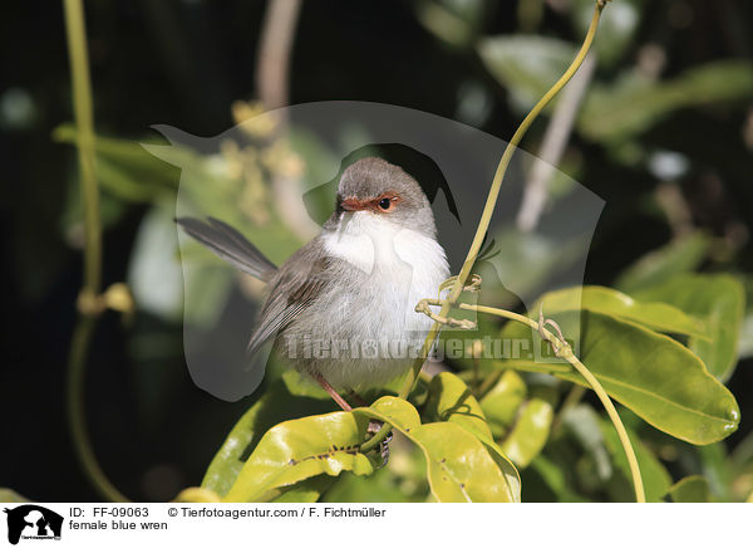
physical length of the green leaf at pixel (x=645, y=376): 2.4 in
